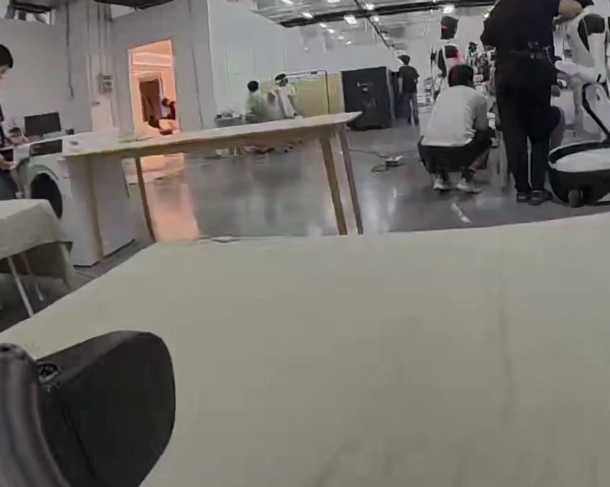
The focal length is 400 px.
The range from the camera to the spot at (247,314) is 0.812 meters.
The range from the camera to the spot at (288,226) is 2.985 meters.
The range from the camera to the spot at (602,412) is 0.364 meters.
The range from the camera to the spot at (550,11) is 1.862 meters.
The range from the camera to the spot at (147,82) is 7.196 meters.
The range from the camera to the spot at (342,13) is 6.724 meters.
